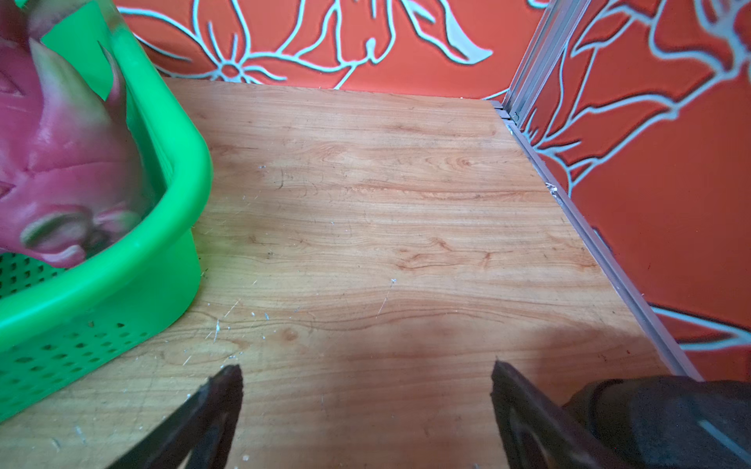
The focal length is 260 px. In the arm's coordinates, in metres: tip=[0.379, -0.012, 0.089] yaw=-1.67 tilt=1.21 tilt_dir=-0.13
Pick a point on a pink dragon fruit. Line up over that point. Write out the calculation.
Pink dragon fruit: at (74, 199)
Where the gripper would land: (359, 417)
Offset right in the image ≈ -0.165 m
Offset up in the image ≈ 0.082 m
Image right, in the arm's axes = (cos(yaw), sin(yaw)) = (cos(-1.67), sin(-1.67)) = (-0.099, -0.995)
Image up, in the arm's axes = (-sin(yaw), cos(yaw)) = (0.995, -0.099)
Move = offset right * image right + offset up * image up = -0.165 * (-0.099, -0.995) + 0.082 * (0.995, -0.099) = (0.098, 0.156) m
Goal = tip + move = (0.379, -0.012) + (0.098, 0.156) = (0.477, 0.144) m
Length of the move = sqrt(0.098^2 + 0.156^2) = 0.184 m
Lined up to begin with (within 0.02 m)? 0.184 >= 0.02, so no
